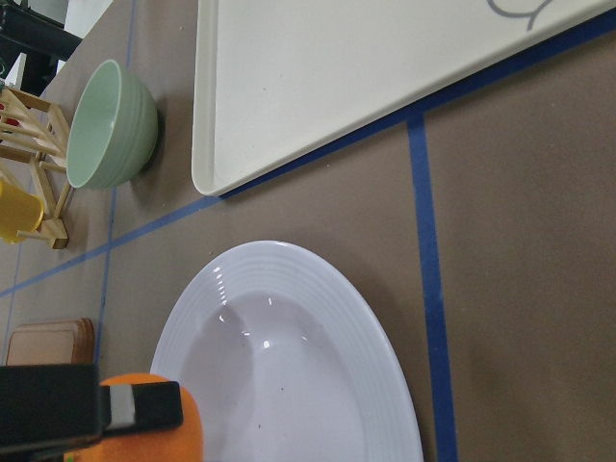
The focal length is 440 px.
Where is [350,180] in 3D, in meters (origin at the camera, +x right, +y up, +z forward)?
(0.025, 0.029, 0.263)

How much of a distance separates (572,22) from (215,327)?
0.822 ft

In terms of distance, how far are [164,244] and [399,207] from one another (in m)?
0.257

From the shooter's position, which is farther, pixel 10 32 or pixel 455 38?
pixel 10 32

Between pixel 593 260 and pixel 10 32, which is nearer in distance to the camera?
pixel 593 260

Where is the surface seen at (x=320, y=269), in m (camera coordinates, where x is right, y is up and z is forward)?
(0.006, -0.020, 0.221)

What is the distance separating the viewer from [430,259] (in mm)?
216

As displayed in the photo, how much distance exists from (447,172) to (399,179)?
27 millimetres

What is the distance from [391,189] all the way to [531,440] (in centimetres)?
13.1

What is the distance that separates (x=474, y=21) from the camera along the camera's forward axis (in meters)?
0.221

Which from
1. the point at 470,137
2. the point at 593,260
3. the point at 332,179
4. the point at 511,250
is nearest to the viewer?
the point at 593,260

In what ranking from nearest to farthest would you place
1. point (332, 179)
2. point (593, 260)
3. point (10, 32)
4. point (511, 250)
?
point (593, 260), point (511, 250), point (332, 179), point (10, 32)

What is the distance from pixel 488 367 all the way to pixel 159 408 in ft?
0.486

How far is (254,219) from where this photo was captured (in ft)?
1.057

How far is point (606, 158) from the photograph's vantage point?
17.1cm

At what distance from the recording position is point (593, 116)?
177 mm

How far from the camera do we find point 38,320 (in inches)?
25.26

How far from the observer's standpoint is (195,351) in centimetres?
29.8

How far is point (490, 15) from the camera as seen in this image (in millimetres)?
215

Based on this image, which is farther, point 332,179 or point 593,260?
point 332,179

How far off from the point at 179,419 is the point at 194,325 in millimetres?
92

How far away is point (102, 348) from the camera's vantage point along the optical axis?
468mm

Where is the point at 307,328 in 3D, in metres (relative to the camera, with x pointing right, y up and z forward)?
(0.000, -0.055, 0.245)
